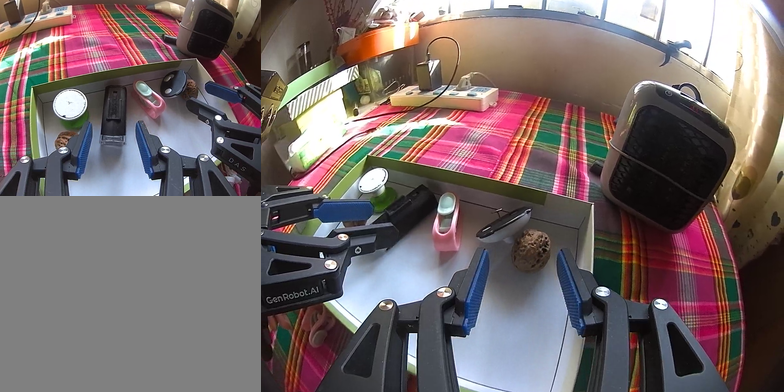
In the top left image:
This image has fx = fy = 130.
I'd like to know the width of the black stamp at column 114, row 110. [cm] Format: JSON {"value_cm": 2.5}
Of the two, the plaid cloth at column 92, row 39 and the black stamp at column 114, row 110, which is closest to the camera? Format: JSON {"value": "black stamp"}
